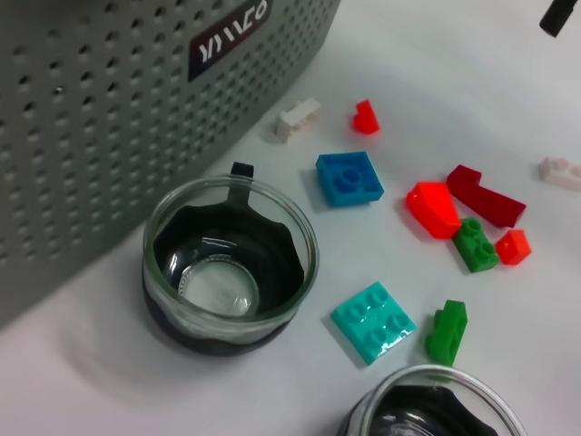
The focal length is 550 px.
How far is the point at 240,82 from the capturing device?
269 millimetres

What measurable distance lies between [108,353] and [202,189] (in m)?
0.085

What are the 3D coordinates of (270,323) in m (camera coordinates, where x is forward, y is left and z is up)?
(0.227, 0.006, -0.042)

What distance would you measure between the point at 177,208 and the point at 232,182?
0.096ft

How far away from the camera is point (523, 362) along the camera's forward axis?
299 mm

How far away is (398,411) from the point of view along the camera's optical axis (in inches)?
9.58

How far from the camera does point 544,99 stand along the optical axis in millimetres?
442

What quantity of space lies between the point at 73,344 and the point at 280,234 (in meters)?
0.106

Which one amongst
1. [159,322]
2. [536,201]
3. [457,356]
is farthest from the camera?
[536,201]

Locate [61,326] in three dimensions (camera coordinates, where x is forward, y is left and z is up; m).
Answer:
(0.249, 0.100, -0.047)

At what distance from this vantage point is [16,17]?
140mm

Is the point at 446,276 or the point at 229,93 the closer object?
the point at 229,93

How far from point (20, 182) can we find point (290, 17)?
16.0cm

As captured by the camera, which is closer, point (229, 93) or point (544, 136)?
point (229, 93)

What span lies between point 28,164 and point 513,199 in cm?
30.1

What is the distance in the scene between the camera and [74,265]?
0.826 feet

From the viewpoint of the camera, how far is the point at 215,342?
236 mm

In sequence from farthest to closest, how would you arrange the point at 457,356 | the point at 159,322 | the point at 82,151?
1. the point at 457,356
2. the point at 159,322
3. the point at 82,151

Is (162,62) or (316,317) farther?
(316,317)

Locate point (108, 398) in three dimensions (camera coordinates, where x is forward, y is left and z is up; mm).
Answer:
(238, 75, -75)

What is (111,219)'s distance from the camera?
9.77 inches

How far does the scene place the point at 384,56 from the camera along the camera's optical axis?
16.62 inches

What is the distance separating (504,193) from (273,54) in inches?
7.28
